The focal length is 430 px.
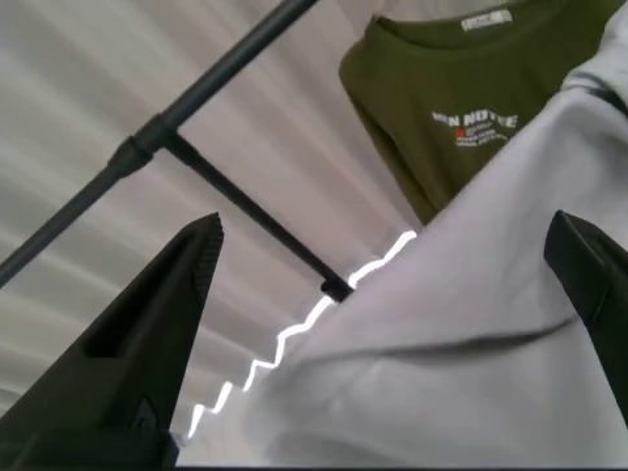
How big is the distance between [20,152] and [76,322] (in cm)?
57.6

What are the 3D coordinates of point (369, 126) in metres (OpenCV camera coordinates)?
(0.101, -0.194, 0.746)

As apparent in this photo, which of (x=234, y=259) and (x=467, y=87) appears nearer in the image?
(x=467, y=87)

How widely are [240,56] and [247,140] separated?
81.7cm

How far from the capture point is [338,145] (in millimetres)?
1360

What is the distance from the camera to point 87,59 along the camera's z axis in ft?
3.342

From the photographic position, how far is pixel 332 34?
116.2 centimetres

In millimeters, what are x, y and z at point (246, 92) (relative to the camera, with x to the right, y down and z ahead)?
(-184, -398, 1194)

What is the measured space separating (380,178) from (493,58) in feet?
3.102

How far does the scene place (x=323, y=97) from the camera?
1.260 metres

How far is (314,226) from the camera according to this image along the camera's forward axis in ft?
4.999

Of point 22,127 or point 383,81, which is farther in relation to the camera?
point 22,127

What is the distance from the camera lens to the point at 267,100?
1221 millimetres

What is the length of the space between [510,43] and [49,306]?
4.640ft

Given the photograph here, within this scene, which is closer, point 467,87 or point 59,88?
point 467,87

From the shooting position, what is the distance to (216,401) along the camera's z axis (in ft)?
6.022

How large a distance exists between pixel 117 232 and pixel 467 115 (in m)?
1.076

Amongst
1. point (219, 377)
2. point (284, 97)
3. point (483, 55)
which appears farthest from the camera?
point (219, 377)

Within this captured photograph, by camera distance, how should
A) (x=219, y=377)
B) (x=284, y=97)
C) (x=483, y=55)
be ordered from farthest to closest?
(x=219, y=377) > (x=284, y=97) > (x=483, y=55)

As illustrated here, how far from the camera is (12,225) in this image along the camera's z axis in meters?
1.179

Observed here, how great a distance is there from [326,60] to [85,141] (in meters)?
0.673

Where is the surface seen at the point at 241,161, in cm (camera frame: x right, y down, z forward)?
(-21.6, -22.3, 130.6)

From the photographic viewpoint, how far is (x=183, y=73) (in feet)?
3.607
